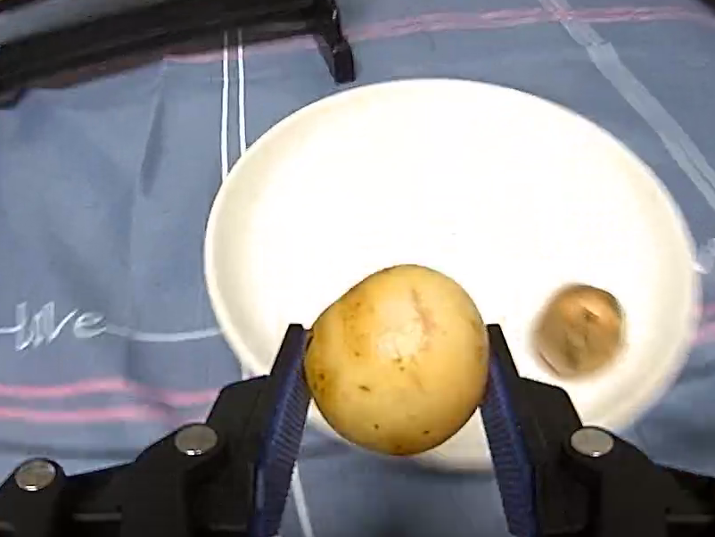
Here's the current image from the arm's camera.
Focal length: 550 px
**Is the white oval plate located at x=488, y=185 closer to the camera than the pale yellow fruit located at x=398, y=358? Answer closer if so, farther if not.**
Farther

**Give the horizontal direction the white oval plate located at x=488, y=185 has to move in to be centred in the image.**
Left

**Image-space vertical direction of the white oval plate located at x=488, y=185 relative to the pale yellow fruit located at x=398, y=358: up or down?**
Up

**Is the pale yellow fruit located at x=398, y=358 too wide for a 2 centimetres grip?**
Yes

